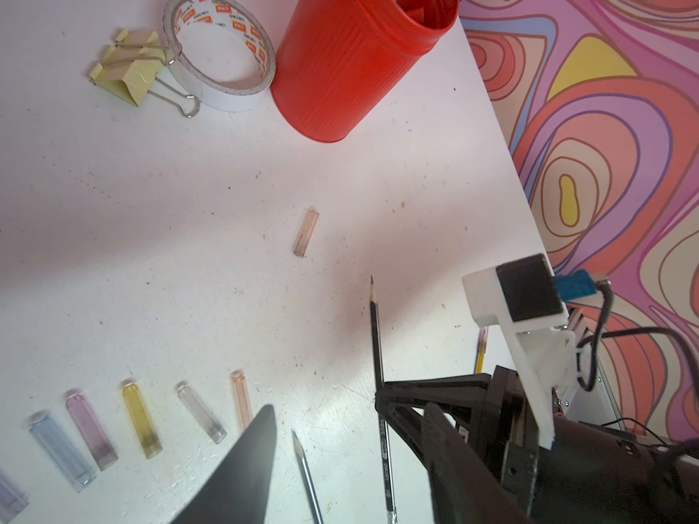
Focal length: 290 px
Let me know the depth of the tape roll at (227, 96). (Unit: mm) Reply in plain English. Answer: 252 mm from the camera.
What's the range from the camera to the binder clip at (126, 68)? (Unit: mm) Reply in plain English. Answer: 210 mm or so.
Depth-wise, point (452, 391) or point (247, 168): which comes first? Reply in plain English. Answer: Point (452, 391) is in front.
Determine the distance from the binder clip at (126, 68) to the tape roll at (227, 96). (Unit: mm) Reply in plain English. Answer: Estimated: 70 mm.
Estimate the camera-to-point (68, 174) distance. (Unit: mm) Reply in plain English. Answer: Somewhere near 203 mm.
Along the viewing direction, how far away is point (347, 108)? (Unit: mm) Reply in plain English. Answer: Looks like 272 mm.
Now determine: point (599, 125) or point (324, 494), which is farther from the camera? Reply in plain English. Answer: I'd go with point (599, 125).
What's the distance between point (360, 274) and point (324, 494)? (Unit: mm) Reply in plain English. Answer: That's roughly 195 mm.
